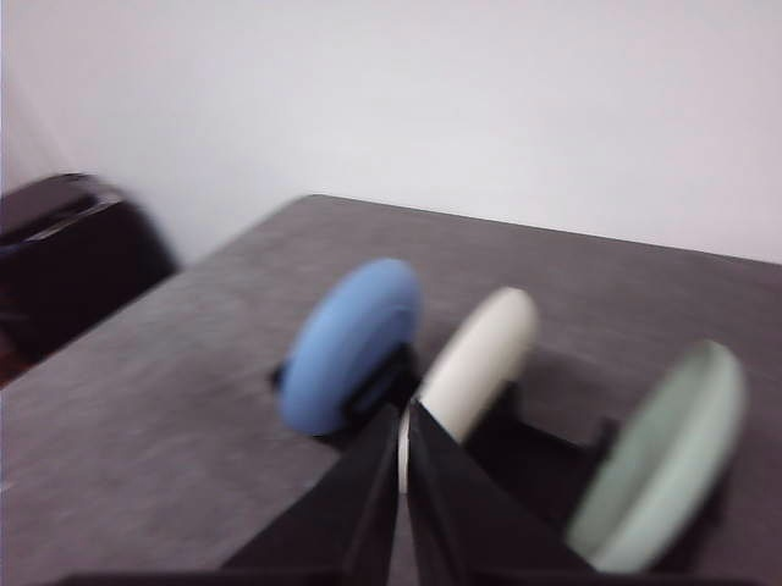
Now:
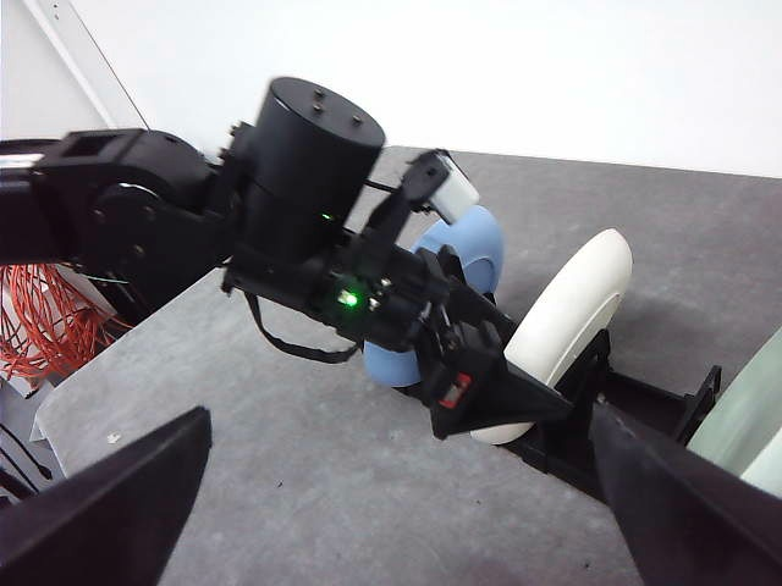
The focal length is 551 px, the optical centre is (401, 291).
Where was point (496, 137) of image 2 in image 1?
[419, 194]
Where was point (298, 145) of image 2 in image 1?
moved
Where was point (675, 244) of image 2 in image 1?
[576, 302]
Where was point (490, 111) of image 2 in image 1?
[413, 170]
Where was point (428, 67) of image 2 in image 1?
[356, 125]
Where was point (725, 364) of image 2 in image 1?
[618, 415]
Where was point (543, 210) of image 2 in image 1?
[460, 265]
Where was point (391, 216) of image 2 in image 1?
moved
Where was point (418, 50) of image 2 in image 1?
[347, 108]
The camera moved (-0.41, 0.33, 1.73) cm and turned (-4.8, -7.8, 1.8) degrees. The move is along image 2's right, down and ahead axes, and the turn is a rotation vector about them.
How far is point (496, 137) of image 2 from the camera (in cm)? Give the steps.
Match in image 1: (419, 194)
Lens distortion: small
Without the rotation = (419, 194) rotated by (4.8, 7.8, -1.8) degrees = (492, 142)
Shift in y = 142 - 137 = 5 px, too small to triangulate
Estimated depth ≈ 94.0 cm
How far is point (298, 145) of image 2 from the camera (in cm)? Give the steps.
Match in image 1: it moved, so can't triangulate
Estimated depth ≈ 25.0 cm
